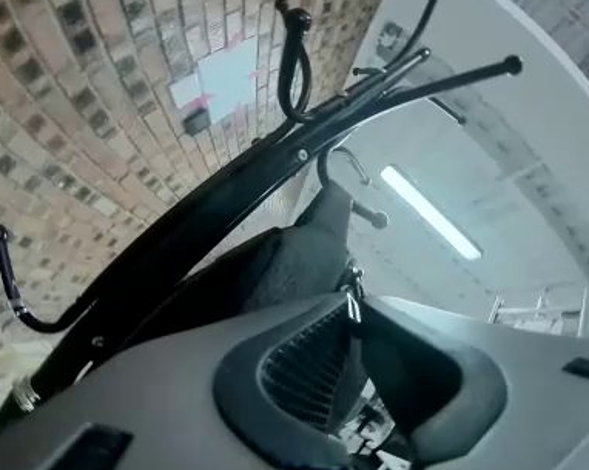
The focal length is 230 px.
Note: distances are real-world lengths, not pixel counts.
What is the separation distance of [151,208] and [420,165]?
6.439ft

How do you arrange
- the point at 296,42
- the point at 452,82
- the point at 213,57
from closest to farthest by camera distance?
the point at 296,42 → the point at 452,82 → the point at 213,57

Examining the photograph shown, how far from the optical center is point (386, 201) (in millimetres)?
2563

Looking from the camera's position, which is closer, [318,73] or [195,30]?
[195,30]

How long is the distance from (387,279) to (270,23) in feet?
13.291

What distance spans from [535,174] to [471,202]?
65.0 centimetres

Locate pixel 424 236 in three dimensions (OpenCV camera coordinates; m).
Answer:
(1.552, 0.068, 2.540)

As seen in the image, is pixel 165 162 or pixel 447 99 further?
pixel 447 99

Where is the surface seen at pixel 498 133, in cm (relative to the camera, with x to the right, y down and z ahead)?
(133.3, -62.8, 105.4)

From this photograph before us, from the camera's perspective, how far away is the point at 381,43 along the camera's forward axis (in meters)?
1.041

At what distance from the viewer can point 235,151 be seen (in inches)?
41.79

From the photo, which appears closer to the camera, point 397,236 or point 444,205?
point 444,205

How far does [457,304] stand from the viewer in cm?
322.4

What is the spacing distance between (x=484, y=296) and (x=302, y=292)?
3.656 meters

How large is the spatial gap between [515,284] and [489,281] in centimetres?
33.6

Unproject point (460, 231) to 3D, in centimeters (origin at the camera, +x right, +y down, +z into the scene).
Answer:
(128.5, 2.5, 154.7)

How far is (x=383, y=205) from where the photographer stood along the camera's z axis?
8.850 ft

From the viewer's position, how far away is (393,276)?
3837 millimetres

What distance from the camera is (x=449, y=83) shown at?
162 millimetres

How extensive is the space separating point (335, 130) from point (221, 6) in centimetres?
52.2

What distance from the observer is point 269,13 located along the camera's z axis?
496 millimetres

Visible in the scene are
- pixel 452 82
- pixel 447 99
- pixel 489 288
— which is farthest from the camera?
pixel 489 288

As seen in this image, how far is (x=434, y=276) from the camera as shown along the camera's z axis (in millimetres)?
3070
